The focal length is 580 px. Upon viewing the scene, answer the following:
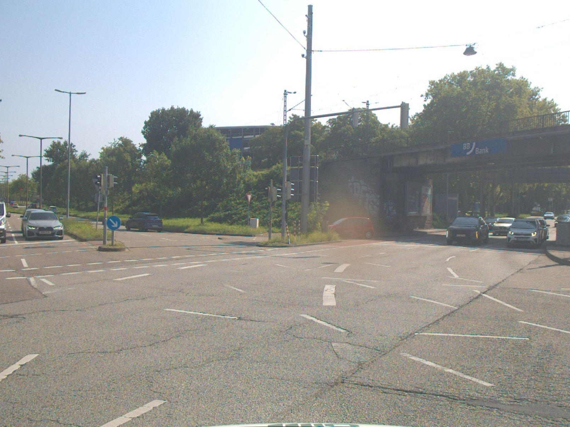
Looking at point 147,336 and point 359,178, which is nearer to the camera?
point 147,336

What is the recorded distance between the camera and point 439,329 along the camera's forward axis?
8.31 m

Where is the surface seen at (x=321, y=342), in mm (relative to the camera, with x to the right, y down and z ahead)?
(467, 1582, 7404)

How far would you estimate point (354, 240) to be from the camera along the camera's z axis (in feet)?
118

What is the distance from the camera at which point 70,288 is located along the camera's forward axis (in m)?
12.8

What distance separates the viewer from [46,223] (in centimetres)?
2999

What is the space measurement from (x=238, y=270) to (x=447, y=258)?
9.58 metres

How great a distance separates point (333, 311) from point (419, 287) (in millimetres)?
4120

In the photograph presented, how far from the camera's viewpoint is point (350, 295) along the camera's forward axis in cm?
1189

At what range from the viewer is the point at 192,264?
18.5 m

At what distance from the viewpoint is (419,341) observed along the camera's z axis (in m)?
7.43

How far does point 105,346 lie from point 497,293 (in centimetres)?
877

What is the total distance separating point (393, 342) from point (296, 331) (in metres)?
1.43

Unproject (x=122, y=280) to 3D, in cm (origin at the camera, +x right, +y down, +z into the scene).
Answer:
(-405, 158, 1430)

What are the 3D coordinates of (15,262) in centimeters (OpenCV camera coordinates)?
(-891, 156, 1896)

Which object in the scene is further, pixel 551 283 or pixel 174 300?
pixel 551 283

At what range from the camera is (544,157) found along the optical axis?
3776 centimetres

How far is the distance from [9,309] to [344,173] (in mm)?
45956

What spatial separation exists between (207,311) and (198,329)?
155cm

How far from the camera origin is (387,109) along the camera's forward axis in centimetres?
2660

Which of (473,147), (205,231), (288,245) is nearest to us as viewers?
(288,245)

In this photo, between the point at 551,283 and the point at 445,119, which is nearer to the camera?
the point at 551,283

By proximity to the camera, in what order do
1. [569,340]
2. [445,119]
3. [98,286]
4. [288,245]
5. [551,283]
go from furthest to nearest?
[445,119], [288,245], [551,283], [98,286], [569,340]
